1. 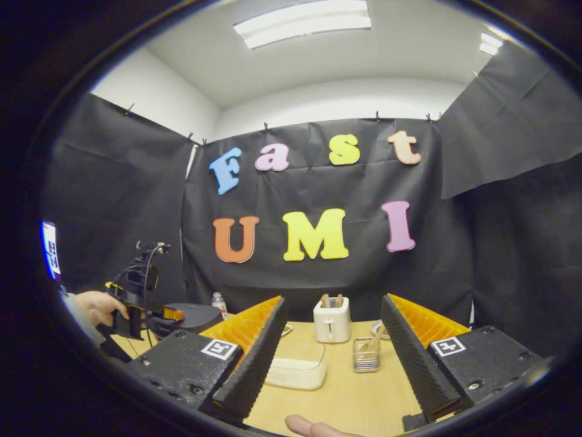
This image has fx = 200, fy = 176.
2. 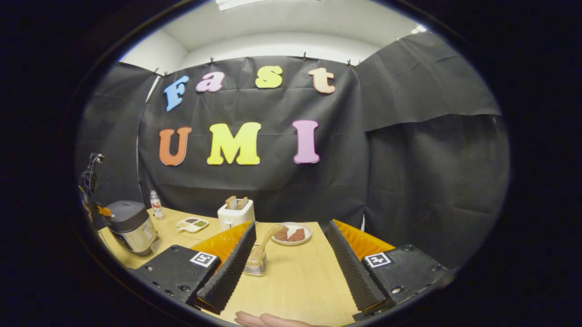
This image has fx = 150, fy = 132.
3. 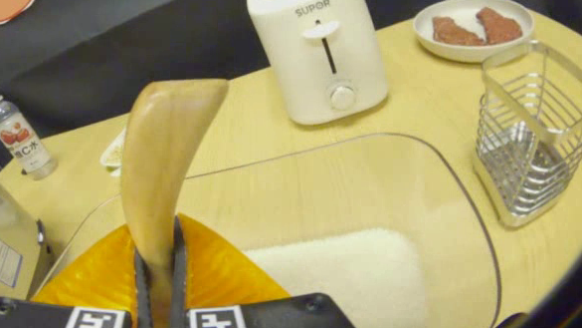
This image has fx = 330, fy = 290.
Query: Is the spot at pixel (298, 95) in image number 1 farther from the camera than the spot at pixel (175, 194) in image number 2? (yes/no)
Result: yes
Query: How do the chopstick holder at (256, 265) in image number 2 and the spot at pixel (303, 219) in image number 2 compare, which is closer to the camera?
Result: the chopstick holder at (256, 265) in image number 2
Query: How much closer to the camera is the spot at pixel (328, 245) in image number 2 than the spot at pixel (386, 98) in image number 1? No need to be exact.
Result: 92 centimeters
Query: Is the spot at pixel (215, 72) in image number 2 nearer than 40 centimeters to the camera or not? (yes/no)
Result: no
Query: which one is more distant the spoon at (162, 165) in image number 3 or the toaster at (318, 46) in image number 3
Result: the toaster
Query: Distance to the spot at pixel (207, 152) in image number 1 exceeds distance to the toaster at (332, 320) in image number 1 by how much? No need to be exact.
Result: 77 centimeters
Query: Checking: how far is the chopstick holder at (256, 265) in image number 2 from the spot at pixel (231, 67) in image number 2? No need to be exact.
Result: 134 centimeters
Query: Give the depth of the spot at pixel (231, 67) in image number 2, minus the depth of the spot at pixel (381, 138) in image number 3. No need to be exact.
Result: 46 centimeters
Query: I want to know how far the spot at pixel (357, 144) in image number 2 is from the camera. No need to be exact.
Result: 87 centimeters
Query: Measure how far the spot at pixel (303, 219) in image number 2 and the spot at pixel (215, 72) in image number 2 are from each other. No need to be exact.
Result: 141 centimeters
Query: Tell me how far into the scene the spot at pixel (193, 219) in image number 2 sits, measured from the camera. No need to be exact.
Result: 64 centimeters
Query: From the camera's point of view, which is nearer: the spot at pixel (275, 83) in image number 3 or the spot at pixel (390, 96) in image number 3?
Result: the spot at pixel (390, 96) in image number 3
